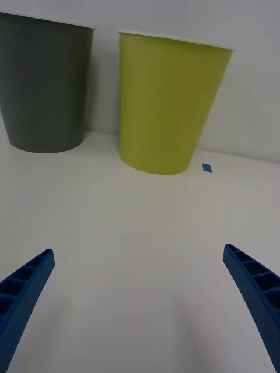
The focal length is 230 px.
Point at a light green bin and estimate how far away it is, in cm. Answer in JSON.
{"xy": [166, 105], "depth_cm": 37.9}
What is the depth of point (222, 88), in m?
0.53
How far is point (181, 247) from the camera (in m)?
0.30
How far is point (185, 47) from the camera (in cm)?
32.6
